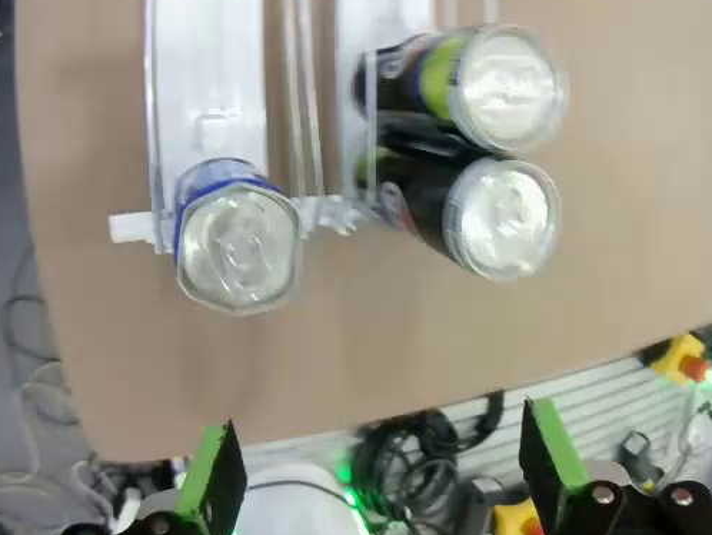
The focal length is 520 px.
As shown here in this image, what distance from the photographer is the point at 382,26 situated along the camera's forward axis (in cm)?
31.7

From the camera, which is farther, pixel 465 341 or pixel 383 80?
pixel 465 341

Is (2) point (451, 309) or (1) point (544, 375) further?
(1) point (544, 375)

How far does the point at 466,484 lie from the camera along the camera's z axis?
667mm

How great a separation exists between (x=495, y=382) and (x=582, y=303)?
0.11 metres

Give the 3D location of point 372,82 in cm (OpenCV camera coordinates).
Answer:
(0.9, -10.5, 28.3)

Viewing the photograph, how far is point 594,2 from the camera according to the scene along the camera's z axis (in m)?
0.37

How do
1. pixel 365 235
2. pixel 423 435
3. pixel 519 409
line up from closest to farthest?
1. pixel 365 235
2. pixel 423 435
3. pixel 519 409

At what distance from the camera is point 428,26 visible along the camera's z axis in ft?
1.07

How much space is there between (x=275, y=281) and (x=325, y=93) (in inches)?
6.66

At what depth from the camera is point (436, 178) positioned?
0.779 feet

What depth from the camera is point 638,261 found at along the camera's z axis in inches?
18.40

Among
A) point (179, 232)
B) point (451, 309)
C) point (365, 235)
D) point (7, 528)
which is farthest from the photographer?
point (7, 528)

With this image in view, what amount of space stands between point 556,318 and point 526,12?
26.7 centimetres

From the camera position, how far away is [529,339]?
44.7 centimetres

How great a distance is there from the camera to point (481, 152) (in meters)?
0.22

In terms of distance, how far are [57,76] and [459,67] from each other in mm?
236

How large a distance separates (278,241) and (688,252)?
0.50m

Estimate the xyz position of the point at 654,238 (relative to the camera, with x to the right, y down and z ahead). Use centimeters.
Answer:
(30.2, -2.9, 46.7)

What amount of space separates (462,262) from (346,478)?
1.414 ft

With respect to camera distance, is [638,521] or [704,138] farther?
[704,138]

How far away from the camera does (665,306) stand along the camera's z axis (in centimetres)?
50.5

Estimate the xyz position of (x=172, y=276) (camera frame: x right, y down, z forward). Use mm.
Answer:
(-120, 6, 327)
